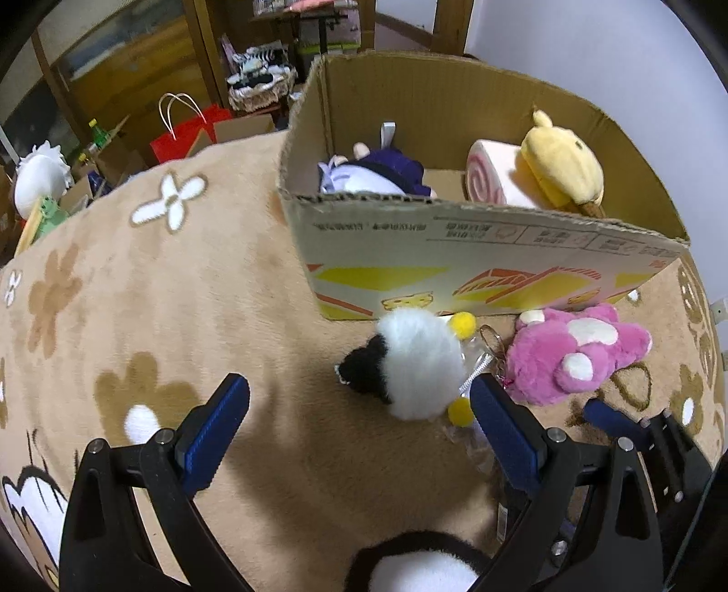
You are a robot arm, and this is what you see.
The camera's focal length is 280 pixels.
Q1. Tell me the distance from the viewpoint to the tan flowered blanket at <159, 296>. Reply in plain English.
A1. About 0.183 m from the camera.

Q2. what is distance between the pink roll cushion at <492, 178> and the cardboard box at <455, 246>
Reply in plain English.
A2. That's roughly 0.109 m.

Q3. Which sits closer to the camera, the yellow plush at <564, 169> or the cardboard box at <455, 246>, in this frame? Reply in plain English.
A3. The cardboard box, I think.

